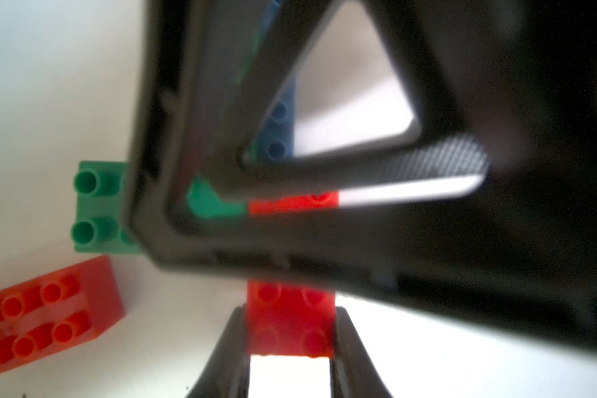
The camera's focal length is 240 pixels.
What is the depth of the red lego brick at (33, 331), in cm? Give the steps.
Real size ≈ 3.1 cm
Endpoints: (17, 284), (43, 357)
Size in the image = √((43 − 17)² + (357 − 284)²) = 77 px
Distance = focal length × real size / size in the image = 240 × 3.1 / 77 = 9.7 cm
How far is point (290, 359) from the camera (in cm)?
12.1
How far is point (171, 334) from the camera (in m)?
0.119
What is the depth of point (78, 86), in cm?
12.0
